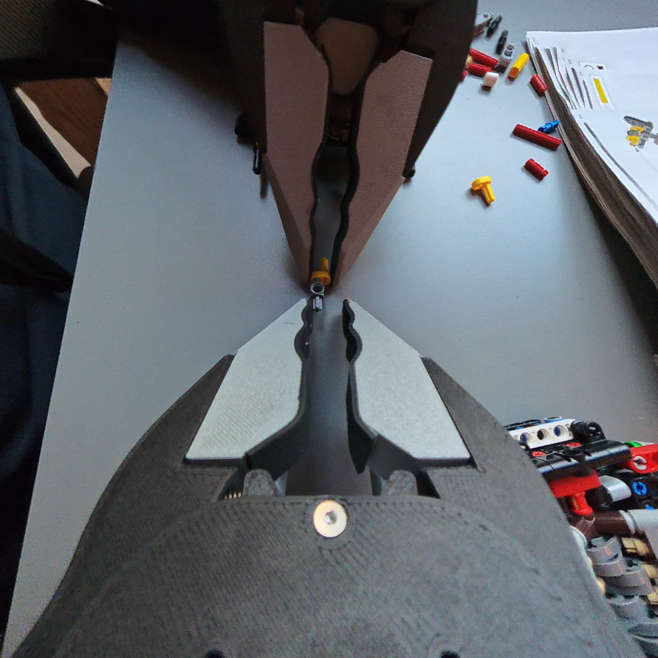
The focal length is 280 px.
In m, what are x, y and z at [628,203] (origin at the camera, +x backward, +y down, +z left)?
(-0.156, -0.071, -0.169)

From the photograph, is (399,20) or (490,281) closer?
(399,20)

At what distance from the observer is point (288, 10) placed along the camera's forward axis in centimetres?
9.8

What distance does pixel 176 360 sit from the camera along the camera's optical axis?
151 mm

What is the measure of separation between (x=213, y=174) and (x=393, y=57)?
12.8 centimetres

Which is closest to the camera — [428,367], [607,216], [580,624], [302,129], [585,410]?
[580,624]

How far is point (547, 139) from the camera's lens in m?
0.18

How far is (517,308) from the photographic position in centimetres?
15.9

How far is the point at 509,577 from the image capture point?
0.141ft

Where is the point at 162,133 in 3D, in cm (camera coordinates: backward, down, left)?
(-19.2, -13.6, 11.6)

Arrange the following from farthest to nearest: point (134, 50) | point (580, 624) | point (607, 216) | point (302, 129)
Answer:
point (134, 50)
point (607, 216)
point (302, 129)
point (580, 624)

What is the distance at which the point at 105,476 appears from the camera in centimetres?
13.5

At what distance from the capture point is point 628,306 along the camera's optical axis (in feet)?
0.52

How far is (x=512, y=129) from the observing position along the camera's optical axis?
0.633 feet

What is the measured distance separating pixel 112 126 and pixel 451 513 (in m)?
0.29

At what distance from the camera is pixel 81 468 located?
136mm

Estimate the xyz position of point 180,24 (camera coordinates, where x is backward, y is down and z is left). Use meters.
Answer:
(-0.204, -0.225, 0.110)

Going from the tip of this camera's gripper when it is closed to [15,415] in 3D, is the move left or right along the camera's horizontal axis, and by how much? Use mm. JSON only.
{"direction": "left", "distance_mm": 181}

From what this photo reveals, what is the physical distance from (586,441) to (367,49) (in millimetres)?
190

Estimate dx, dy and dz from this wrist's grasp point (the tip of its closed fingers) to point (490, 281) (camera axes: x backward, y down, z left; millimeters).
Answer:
(-10, -14, -96)

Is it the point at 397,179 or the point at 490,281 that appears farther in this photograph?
the point at 490,281

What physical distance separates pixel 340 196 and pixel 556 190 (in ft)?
0.46

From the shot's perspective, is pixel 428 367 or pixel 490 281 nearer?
pixel 428 367

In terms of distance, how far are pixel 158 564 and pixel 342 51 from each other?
17.6 cm

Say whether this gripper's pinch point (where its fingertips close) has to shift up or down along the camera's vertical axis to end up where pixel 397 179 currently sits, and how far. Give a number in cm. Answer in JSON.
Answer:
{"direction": "up", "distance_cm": 5.4}

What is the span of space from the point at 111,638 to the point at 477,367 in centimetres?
15.9

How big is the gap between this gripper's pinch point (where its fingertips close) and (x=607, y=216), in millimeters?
186
